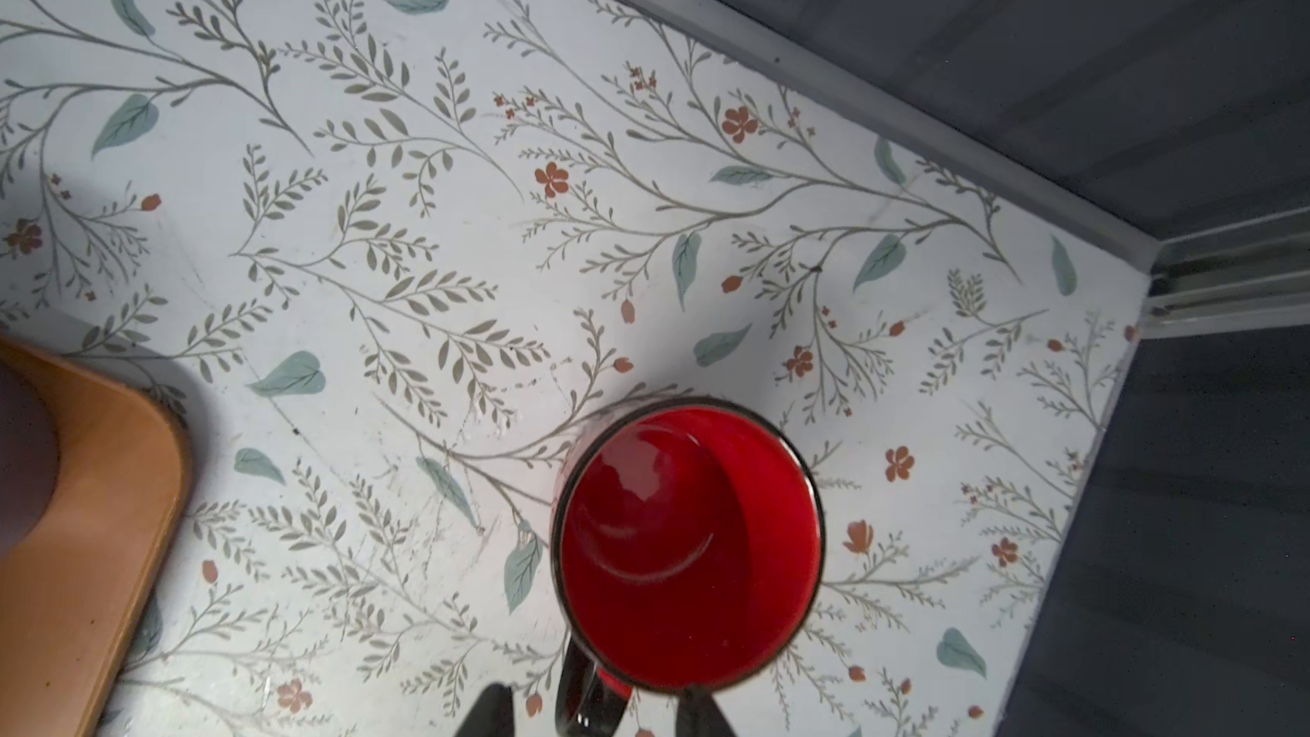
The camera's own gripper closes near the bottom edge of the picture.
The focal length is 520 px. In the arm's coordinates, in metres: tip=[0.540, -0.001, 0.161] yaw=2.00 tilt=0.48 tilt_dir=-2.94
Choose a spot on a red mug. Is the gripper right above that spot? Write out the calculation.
Red mug: pixel (688, 522)
Spot straight below the gripper: (567, 591)
Error right in the picture ≈ 0.061 m
Error up in the picture ≈ 0.004 m
Picture right, in the arm's axes = (cos(yaw), sin(yaw)) = (cos(2.00), sin(2.00)) = (-0.416, 0.909)
Picture up, in the arm's axes = (-sin(yaw), cos(yaw)) = (-0.909, -0.416)
Move = error right × picture right + error up × picture up = 0.061 × (-0.416, 0.909) + 0.004 × (-0.909, -0.416) = (-0.029, 0.054) m
Target = tip + move = (0.540, -0.001) + (-0.029, 0.054) = (0.511, 0.053) m
Distance to move = √((-0.029)² + 0.054²) = 0.061 m
Lined up (within 0.02 m)? 0.061 ≥ 0.02, so no
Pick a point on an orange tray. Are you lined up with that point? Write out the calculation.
Orange tray: pixel (15, 634)
Spot straight below the gripper: (567, 591)
Error right in the picture ≈ -0.225 m
Error up in the picture ≈ -0.036 m
Picture right, in the arm's axes = (cos(yaw), sin(yaw)) = (cos(2.00), sin(2.00)) = (-0.416, 0.909)
Picture up, in the arm's axes = (-sin(yaw), cos(yaw)) = (-0.909, -0.416)
Move = error right × picture right + error up × picture up = -0.225 × (-0.416, 0.909) + (-0.036) × (-0.909, -0.416) = (0.126, -0.190) m
Target = tip + move = (0.540, -0.001) + (0.126, -0.190) = (0.666, -0.191) m
Distance to move = √(0.126² + (-0.190)²) = 0.228 m
Lined up (within 0.02 m)? 0.228 ≥ 0.02, so no
